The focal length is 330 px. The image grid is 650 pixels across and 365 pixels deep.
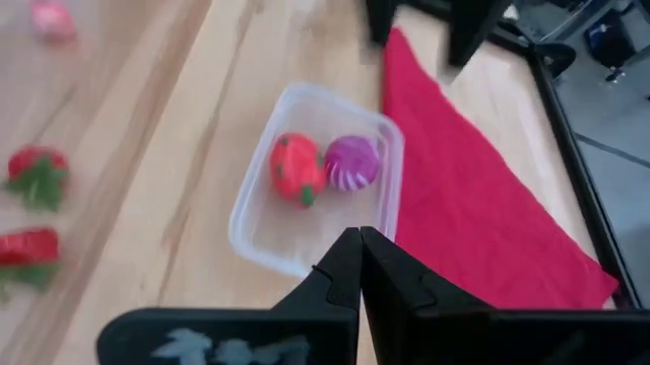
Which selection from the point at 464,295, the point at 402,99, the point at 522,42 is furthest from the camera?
the point at 522,42

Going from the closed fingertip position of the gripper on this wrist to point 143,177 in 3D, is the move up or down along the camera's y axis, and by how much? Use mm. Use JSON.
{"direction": "up", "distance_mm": 24}

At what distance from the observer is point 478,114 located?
0.47m

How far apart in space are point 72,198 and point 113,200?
26 millimetres

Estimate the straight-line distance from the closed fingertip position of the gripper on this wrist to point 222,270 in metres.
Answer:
0.17

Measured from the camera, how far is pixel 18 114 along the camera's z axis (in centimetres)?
25.0

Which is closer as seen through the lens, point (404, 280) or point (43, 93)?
point (404, 280)

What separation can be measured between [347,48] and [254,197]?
0.26 m

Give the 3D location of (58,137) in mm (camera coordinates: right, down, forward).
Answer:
(-208, -37, 252)

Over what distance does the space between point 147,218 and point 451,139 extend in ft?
1.14

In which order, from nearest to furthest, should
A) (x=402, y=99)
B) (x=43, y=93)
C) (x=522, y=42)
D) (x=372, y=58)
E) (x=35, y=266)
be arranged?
(x=35, y=266) → (x=43, y=93) → (x=402, y=99) → (x=372, y=58) → (x=522, y=42)

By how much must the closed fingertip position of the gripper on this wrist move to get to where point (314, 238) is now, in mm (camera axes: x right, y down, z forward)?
(-21, 29, 180)

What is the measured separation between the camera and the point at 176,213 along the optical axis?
25.7 cm

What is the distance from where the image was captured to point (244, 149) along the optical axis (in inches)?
12.06

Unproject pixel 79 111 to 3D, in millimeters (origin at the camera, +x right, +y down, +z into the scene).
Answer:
(-204, -61, 268)

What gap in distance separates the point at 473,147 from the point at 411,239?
17.8 cm

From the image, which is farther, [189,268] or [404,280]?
[189,268]

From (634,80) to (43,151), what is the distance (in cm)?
467.2

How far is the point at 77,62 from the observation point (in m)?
0.29

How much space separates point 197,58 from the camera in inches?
13.26

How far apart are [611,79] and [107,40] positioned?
4127 mm

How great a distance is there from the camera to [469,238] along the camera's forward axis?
0.35m

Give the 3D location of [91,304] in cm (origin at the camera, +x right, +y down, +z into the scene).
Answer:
(-15.3, 7.8, 21.1)

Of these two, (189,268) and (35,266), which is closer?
(35,266)

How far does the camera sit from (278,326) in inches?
1.34

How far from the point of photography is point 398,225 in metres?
0.32

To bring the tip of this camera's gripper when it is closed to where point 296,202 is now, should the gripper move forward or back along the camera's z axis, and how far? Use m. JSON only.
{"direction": "forward", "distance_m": 0.157}
